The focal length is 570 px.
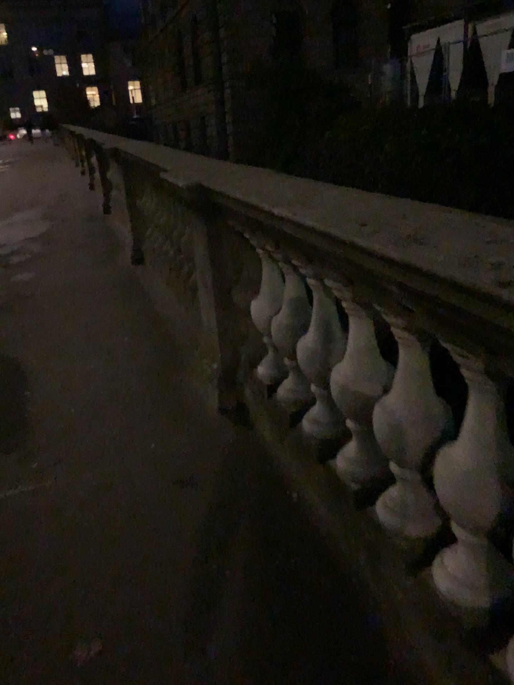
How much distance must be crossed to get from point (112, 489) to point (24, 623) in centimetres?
61

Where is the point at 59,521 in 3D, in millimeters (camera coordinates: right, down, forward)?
(-711, 675, 2070)

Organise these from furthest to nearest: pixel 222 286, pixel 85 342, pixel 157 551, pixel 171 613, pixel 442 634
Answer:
pixel 85 342 > pixel 222 286 > pixel 157 551 > pixel 171 613 > pixel 442 634

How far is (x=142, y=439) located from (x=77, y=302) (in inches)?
89.5

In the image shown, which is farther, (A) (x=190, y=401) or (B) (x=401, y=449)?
(A) (x=190, y=401)

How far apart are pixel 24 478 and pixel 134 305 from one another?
7.01 ft

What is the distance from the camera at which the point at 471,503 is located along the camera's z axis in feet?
3.79

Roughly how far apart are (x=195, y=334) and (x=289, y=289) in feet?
5.37

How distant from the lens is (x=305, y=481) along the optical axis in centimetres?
201

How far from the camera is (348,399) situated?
1.62m

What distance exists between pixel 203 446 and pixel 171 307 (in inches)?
72.0

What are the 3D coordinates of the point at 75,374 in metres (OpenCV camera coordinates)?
(-1.03, 0.23, 3.26)

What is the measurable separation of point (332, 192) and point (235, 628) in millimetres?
1239

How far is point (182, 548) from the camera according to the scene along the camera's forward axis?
6.16ft

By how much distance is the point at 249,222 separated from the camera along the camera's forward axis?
6.74 ft

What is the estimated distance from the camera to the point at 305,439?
203 cm

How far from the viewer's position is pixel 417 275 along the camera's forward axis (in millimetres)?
940

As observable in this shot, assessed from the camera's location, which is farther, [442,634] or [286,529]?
[286,529]

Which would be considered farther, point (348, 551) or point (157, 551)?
point (157, 551)

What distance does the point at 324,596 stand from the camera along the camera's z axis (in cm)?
164

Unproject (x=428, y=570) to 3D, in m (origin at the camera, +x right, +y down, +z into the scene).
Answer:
(0.40, 0.54, 1.32)

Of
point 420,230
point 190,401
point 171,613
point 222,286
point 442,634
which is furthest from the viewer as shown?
point 190,401

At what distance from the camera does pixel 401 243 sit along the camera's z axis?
41.7 inches
